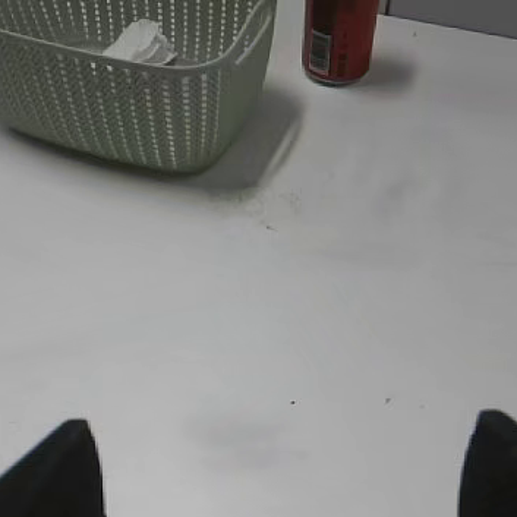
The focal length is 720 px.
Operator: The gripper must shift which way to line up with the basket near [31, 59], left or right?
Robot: It's left for the basket near [31, 59].
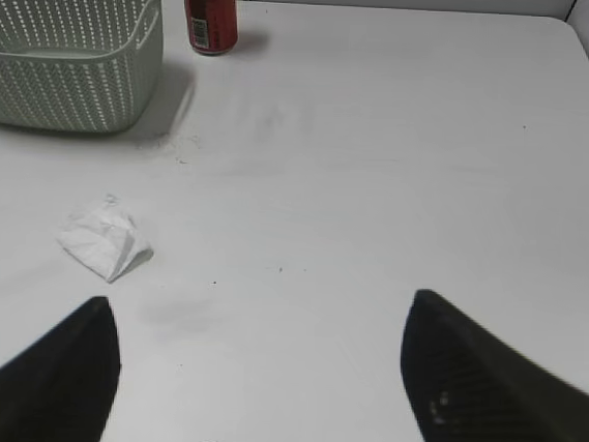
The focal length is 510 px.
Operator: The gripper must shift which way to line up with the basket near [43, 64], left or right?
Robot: It's left for the basket near [43, 64].
